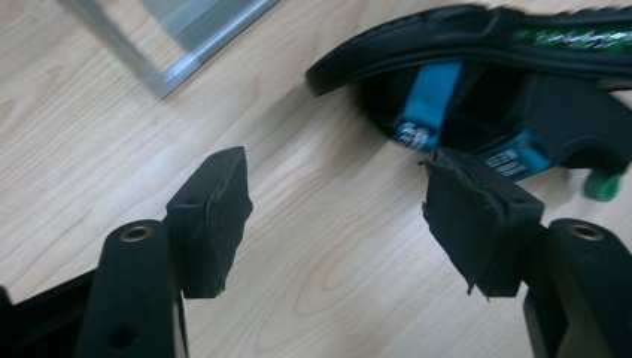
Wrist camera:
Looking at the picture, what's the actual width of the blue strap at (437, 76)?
16 mm.
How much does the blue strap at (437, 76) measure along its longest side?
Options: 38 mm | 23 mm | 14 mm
38 mm
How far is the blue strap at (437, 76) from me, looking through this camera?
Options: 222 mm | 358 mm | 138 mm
138 mm
